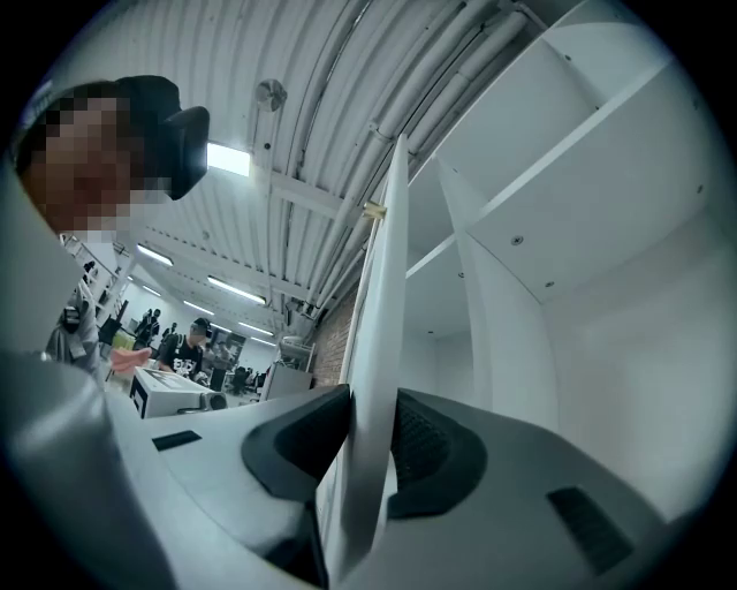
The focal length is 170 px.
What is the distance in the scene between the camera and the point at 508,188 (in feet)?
0.446

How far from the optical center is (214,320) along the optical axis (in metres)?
3.657

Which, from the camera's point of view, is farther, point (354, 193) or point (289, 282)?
point (289, 282)

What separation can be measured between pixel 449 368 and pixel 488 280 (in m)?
0.311

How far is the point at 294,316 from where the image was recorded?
3575mm

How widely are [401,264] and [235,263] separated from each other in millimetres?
3595

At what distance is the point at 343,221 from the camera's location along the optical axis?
4.257 ft

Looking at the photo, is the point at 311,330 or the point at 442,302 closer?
the point at 442,302

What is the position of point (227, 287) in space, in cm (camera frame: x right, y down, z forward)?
(-271.9, -18.3, 279.6)

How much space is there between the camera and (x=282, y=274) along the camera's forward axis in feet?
9.205

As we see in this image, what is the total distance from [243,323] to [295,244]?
3.099 metres

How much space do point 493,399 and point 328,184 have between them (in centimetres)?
177.5

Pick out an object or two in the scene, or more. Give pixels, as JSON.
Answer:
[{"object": "cabinet", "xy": [576, 197]}]

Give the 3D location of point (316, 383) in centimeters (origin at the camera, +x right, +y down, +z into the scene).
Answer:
(-69.2, 111.9, 207.8)

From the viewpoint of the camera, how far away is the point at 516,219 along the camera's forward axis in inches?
5.95

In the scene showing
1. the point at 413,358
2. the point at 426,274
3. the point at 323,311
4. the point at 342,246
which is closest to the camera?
the point at 426,274

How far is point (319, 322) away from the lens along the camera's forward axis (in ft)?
12.028

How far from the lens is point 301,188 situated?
134.2 cm
